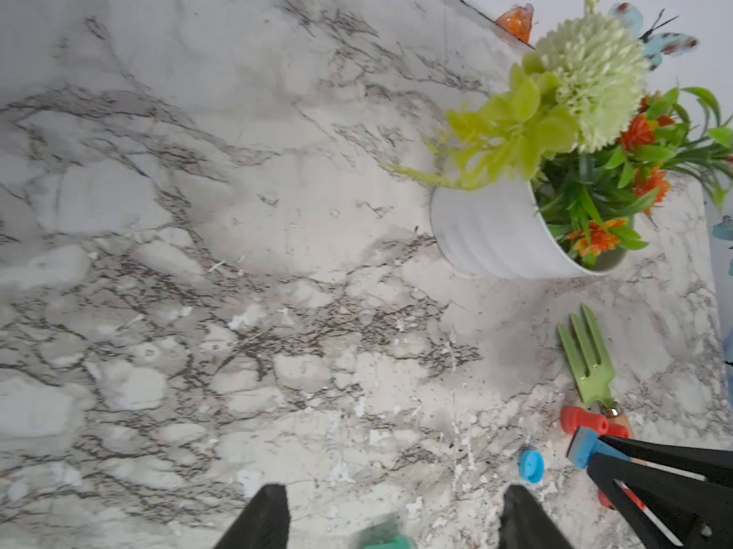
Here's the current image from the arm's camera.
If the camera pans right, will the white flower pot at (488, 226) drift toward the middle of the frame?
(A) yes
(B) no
(A)
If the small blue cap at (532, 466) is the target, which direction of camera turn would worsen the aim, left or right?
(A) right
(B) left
(B)
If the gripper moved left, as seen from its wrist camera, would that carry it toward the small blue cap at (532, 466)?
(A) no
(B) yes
(A)
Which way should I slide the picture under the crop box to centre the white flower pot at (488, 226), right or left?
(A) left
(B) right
(A)
